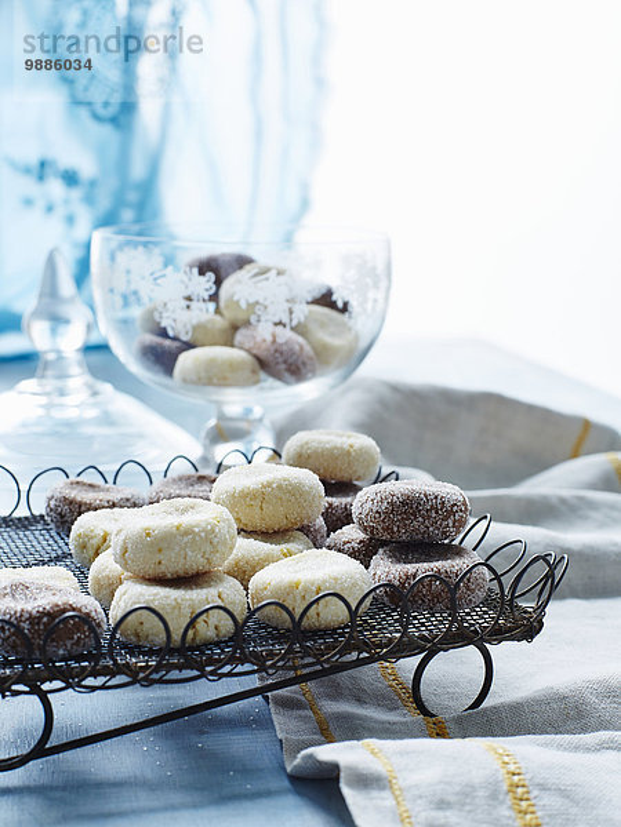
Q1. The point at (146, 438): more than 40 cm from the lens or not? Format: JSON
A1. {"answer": true}

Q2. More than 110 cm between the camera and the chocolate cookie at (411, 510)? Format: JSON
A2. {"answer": false}

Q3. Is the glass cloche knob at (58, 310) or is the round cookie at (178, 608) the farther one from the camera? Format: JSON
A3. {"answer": "glass cloche knob"}

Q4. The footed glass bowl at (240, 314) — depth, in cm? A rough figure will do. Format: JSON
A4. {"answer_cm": 79}

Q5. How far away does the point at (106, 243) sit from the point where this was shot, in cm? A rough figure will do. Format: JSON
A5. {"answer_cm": 81}

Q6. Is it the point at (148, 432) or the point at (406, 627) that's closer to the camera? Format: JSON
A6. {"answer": "point at (406, 627)"}

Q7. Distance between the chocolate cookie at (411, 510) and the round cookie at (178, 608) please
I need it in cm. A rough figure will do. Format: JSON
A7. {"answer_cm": 10}

